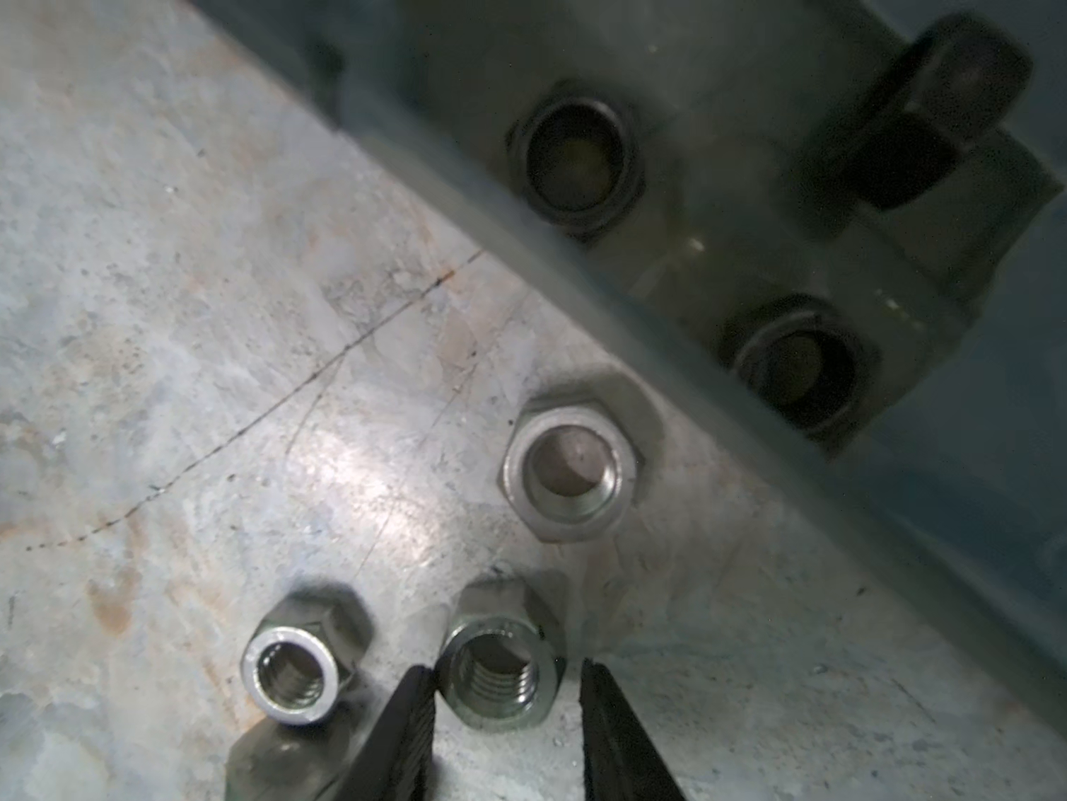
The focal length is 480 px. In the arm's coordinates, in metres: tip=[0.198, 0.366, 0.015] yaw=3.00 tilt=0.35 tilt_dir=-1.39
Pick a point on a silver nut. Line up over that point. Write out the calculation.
Silver nut: pixel (497, 690)
Spot straight below the gripper: (499, 687)
Gap right in the image ≈ -0.001 m
Gap up in the image ≈ -0.002 m
Image right, in the arm's axes = (cos(yaw), sin(yaw)) = (cos(3.00), sin(3.00)) = (-0.990, 0.141)
Image up, in the arm's axes = (-sin(yaw), cos(yaw)) = (-0.141, -0.990)
Move = gap right · image right + gap up · image up = -0.001 · (-0.990, 0.141) + (-0.002) · (-0.141, -0.990) = (0.001, 0.002) m
New position = tip + move = (0.198, 0.366) + (0.001, 0.002) = (0.199, 0.368) m
Length of the move = √(0.001² + 0.002²) = 0.002 m
Already lined up (within 0.02 m)? 0.002 < 0.02, so yes
